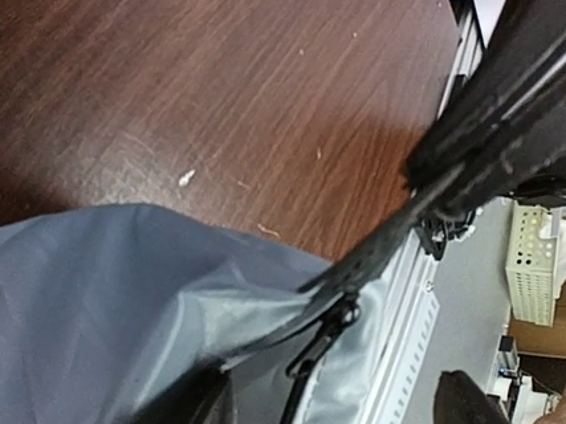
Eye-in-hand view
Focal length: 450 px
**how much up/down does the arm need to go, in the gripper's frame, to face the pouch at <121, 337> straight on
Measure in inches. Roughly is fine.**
Up: 1 in.

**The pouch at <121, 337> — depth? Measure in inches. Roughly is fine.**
About 3 in.

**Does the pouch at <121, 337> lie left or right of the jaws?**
Left.

